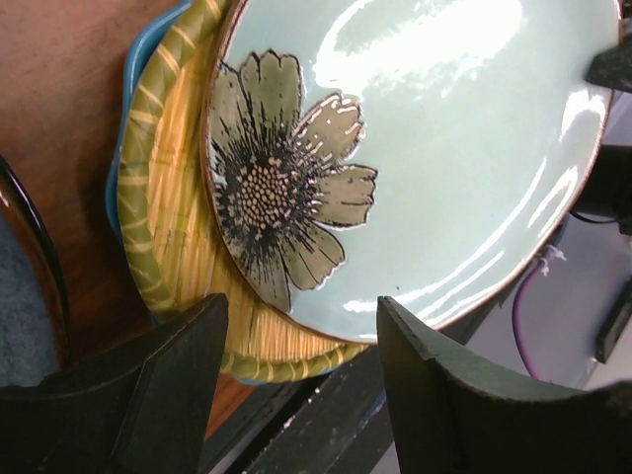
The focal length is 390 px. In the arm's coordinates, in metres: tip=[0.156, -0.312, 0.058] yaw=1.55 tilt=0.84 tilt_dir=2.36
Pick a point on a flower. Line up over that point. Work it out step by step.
Flower: pixel (283, 188)
Going straight down, the gripper lands at: (277, 289)
Gap right in the picture ≈ 0.005 m
Gap up in the picture ≈ 0.042 m
Picture right, in the arm's axes = (cos(yaw), sin(yaw)) = (cos(1.55), sin(1.55)) = (0.021, 1.000)
Picture up, in the arm's axes = (-sin(yaw), cos(yaw)) = (-1.000, 0.021)
Move = gap right · picture right + gap up · picture up = 0.005 · (0.021, 1.000) + 0.042 · (-1.000, 0.021) = (-0.042, 0.006) m
Goal = tip + move = (0.156, -0.312) + (-0.042, 0.006) = (0.114, -0.306) m
Distance to move = √((-0.042)² + 0.006²) = 0.042 m
Lined up already (within 0.02 m)? 0.042 ≥ 0.02, so no
